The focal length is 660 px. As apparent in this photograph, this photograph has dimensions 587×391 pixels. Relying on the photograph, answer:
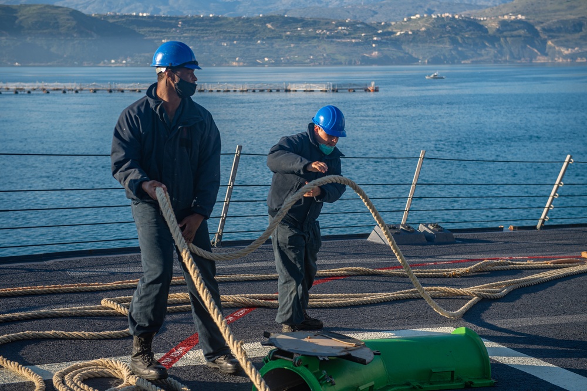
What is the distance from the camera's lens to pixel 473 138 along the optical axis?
5825 centimetres

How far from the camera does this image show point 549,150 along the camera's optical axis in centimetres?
5138

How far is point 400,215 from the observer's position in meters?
24.9

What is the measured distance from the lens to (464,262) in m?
8.37

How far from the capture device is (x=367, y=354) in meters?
3.79

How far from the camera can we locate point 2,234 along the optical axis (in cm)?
2325

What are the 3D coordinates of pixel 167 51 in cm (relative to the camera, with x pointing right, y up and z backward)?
(-81, 93, -424)

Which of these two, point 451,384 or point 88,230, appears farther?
point 88,230

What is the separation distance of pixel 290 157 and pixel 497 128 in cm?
6588

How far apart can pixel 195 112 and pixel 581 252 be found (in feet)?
24.0

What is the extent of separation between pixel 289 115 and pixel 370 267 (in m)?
68.9

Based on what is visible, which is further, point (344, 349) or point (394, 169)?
point (394, 169)

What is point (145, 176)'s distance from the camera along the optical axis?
13.3 ft

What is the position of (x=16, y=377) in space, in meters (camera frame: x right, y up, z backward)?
(-1.80, -1.18, -4.30)

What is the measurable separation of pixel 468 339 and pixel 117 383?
2.37 metres

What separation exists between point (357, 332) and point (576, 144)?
182ft

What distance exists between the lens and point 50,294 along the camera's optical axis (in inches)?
246

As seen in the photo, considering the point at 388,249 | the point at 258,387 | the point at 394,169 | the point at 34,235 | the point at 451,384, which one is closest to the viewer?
the point at 258,387

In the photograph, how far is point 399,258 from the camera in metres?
5.31

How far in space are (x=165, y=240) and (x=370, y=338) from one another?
77.4 inches

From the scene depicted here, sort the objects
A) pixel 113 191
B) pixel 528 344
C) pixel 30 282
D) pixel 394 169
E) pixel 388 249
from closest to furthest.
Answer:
pixel 528 344, pixel 30 282, pixel 388 249, pixel 113 191, pixel 394 169

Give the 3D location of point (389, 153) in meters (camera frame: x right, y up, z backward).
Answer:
(6.83, 2.97, -47.12)

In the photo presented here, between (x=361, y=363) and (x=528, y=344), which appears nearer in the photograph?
(x=361, y=363)
